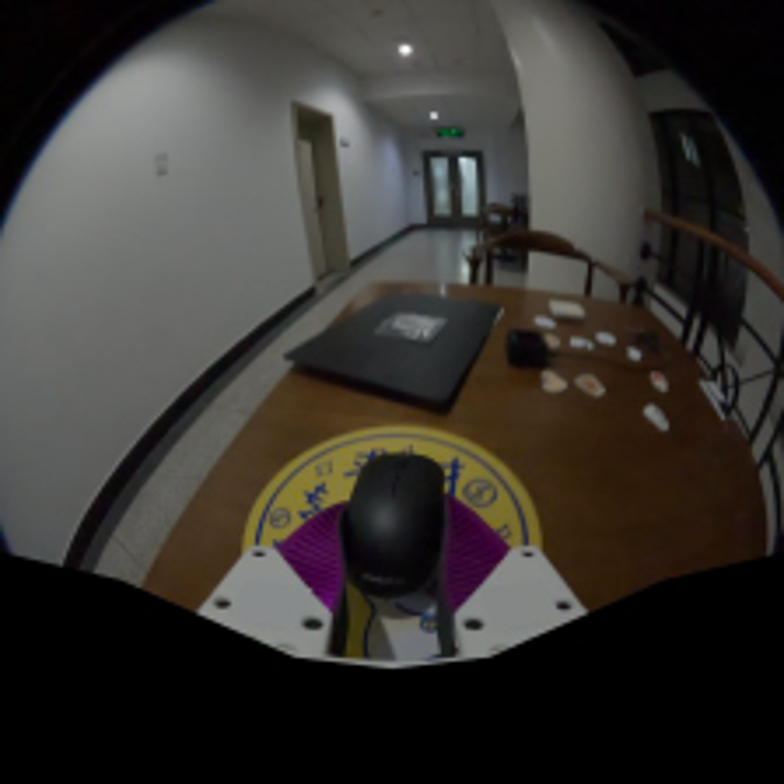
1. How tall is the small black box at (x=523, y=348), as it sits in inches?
1.3 inches
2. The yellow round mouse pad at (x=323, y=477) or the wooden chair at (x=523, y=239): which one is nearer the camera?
the yellow round mouse pad
